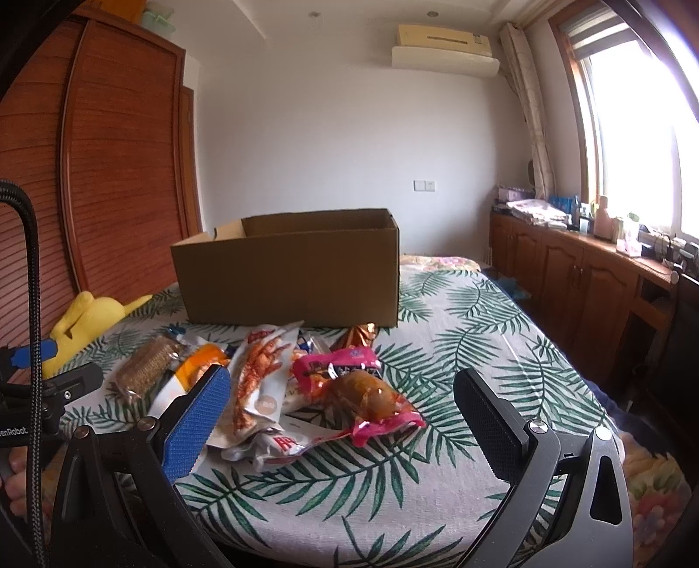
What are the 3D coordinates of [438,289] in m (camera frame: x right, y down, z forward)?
(0.160, 0.000, 0.427)

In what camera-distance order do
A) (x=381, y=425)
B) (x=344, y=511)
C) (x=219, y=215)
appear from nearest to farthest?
(x=344, y=511) < (x=381, y=425) < (x=219, y=215)

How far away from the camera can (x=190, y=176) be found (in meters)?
1.88

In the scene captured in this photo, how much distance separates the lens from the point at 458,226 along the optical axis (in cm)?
204.2

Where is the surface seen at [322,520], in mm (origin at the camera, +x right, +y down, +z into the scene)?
(-11, 137, 116)

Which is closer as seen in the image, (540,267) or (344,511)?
(344,511)

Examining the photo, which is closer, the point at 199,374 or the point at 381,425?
the point at 381,425

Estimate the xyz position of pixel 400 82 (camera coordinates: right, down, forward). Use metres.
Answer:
(0.463, -1.639, 1.637)

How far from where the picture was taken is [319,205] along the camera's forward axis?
207.5 cm

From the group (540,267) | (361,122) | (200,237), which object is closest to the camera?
(200,237)

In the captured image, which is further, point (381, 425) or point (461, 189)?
point (461, 189)

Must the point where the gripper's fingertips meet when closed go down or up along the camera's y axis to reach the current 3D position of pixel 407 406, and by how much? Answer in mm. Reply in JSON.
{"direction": "down", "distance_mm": 48}

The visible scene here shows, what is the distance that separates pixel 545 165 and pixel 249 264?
6.876ft

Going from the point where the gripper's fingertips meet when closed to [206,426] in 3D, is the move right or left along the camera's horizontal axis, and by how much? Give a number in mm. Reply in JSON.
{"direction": "left", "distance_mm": 51}

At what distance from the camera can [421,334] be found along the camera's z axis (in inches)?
12.02

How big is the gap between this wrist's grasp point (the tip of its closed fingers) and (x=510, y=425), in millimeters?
84

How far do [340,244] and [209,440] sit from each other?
8.98 inches

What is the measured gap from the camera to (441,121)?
1734 mm

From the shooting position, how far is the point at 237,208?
211.8cm

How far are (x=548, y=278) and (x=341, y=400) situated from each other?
1.61m

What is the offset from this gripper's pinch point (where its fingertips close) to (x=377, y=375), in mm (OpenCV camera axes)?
(30, 39, 98)

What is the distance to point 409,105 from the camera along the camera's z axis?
1.71m

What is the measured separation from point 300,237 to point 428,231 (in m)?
1.99

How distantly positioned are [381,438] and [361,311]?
16.7 centimetres

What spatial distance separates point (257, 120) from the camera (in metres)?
1.83

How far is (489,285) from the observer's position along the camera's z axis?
427mm

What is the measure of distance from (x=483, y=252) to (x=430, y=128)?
3.740ft
